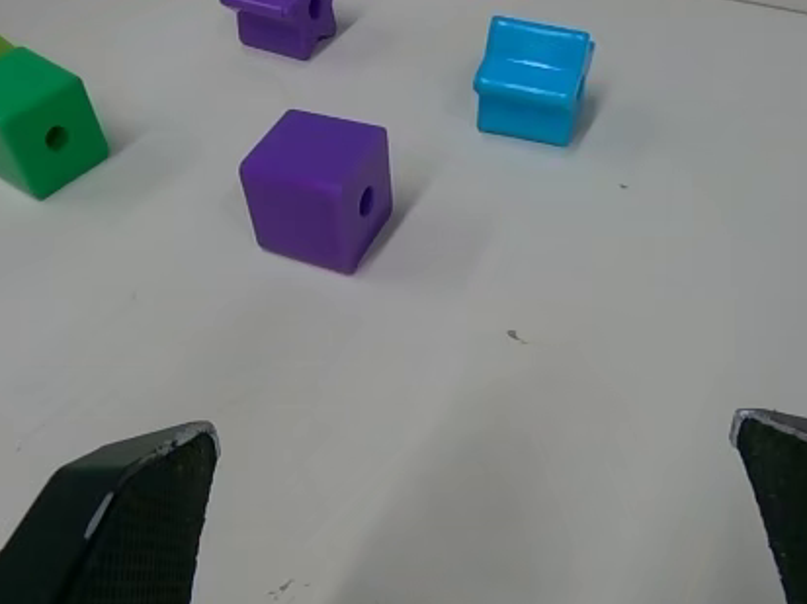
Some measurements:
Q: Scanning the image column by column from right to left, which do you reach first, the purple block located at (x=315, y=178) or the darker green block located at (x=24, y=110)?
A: The purple block.
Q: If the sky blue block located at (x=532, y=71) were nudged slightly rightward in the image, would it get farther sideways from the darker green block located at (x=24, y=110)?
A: Yes.
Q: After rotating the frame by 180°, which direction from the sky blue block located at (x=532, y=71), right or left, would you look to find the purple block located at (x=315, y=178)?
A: Right.
